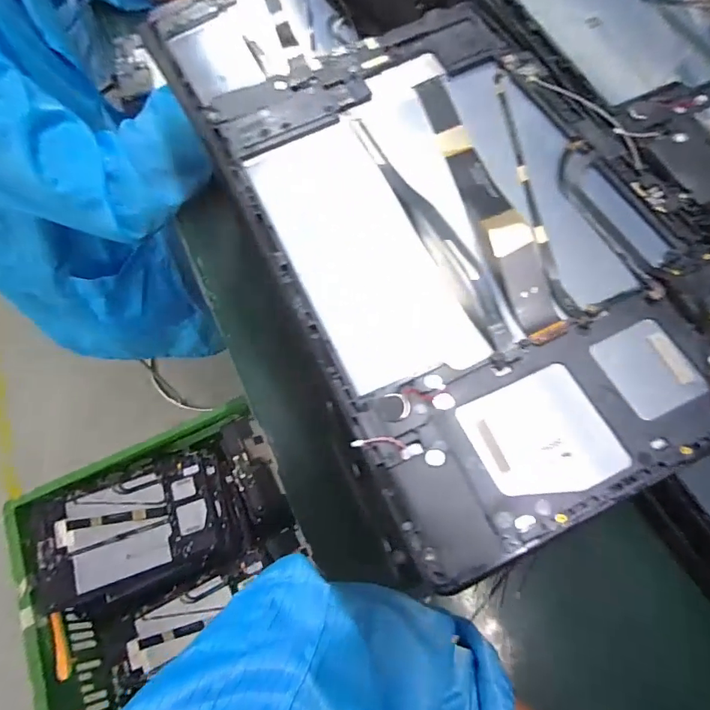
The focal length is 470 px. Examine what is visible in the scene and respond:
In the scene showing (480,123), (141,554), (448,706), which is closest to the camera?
(480,123)

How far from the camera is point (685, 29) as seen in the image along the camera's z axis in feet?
0.759

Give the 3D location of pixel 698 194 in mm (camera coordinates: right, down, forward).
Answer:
(140, -65, 188)

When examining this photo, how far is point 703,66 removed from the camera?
0.713 feet

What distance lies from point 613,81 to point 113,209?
491 mm

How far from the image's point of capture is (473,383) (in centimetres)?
15.8

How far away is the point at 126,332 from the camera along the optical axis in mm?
885

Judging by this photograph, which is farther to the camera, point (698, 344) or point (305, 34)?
point (305, 34)

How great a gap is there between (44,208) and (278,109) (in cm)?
46.0

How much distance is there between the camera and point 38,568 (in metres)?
0.693

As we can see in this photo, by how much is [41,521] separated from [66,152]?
545 millimetres

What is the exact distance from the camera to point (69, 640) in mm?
696

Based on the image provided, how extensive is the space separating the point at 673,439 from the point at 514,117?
152mm

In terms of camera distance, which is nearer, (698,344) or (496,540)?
(496,540)

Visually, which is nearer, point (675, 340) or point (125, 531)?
point (675, 340)

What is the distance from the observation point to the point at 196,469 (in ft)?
2.346

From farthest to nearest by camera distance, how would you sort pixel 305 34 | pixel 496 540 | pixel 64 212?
pixel 64 212, pixel 305 34, pixel 496 540

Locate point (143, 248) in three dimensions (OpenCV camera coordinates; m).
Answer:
(-0.333, -0.164, 0.758)

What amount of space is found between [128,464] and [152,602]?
22.1 cm

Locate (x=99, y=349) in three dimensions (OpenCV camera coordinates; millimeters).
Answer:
(-514, -7, 959)

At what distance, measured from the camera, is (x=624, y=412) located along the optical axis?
0.481 feet

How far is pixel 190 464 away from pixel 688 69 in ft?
2.337

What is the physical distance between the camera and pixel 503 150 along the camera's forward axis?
8.05 inches
